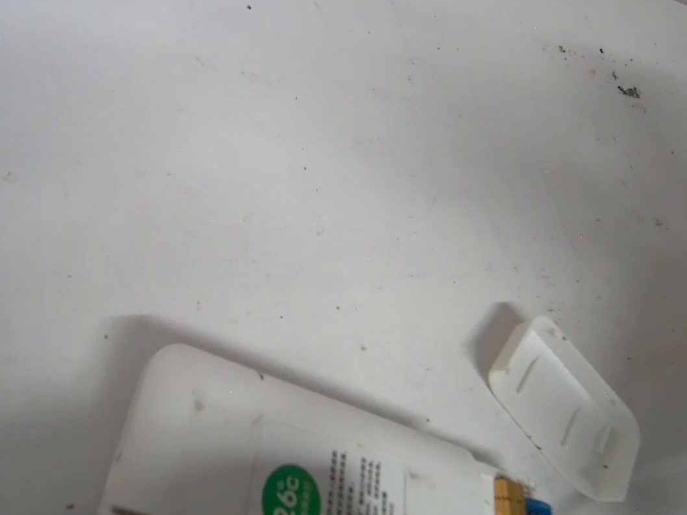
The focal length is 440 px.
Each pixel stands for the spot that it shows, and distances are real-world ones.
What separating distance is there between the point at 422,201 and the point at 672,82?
1.098 feet

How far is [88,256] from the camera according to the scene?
4.30 inches

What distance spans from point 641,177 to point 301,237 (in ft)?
0.831

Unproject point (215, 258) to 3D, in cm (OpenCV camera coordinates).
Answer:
(-4.0, 0.0, 13.1)

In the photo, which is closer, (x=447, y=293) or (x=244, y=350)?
(x=244, y=350)

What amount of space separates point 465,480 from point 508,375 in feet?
0.180

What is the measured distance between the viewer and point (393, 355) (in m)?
0.153

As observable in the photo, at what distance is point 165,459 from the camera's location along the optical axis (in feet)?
0.279

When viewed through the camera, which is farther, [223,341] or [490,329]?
[490,329]

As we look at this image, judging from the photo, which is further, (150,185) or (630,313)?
(630,313)

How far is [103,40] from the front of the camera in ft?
0.470

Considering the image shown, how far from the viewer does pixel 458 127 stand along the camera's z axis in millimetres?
237

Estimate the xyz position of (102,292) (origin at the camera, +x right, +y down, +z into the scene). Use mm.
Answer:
(-65, 9, 108)

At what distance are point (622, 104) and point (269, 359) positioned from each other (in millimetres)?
330

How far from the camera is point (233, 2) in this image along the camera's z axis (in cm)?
18.9

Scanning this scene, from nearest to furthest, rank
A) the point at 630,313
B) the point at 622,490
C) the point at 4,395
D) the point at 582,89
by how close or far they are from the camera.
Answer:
the point at 4,395 → the point at 622,490 → the point at 630,313 → the point at 582,89

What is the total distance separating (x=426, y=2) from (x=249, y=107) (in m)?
0.161

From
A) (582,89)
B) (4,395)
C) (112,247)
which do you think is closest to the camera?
(4,395)

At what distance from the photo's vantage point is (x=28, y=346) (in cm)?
9.2

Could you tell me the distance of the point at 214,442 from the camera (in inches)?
3.62

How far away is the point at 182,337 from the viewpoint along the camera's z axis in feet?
0.377

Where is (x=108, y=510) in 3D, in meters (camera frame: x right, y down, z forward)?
(-0.046, 0.047, 0.076)

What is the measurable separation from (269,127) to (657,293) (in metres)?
0.215
